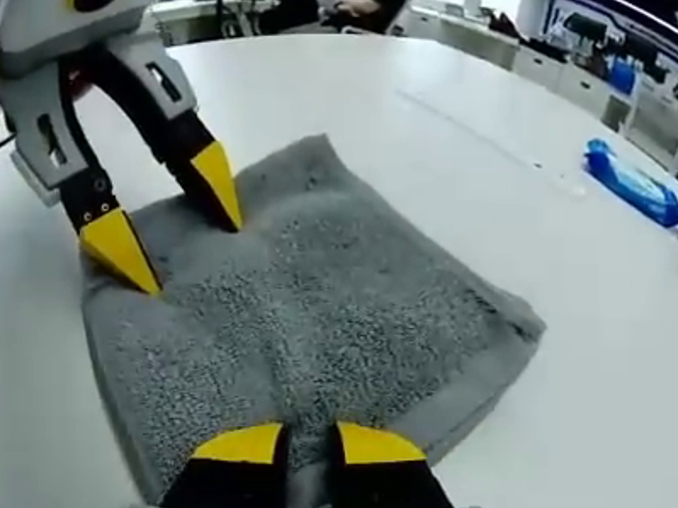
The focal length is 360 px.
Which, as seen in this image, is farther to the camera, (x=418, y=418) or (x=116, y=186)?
(x=116, y=186)

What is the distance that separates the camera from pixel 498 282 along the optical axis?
21.2 centimetres

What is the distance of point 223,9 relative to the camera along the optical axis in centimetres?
154.3

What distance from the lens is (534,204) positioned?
0.971ft

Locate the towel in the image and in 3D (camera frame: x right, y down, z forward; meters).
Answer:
(313, 294), at (-0.011, 0.018, 0.160)

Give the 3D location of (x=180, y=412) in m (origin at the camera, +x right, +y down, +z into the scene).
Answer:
(-0.056, 0.058, 0.113)

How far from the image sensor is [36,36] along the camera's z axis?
0.081 metres

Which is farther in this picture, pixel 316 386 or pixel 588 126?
pixel 588 126

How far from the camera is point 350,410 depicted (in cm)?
12.1

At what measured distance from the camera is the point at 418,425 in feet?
0.394

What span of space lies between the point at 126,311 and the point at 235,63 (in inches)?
19.90

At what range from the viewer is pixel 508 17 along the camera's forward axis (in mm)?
2792

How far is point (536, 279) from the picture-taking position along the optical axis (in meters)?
0.221

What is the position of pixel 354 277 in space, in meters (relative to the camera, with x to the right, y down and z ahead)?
(0.007, 0.011, 0.168)

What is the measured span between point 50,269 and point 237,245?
12.4 centimetres

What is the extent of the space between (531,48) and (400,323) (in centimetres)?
293.8

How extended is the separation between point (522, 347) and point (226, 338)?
0.428ft

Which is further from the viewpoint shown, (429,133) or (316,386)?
(429,133)
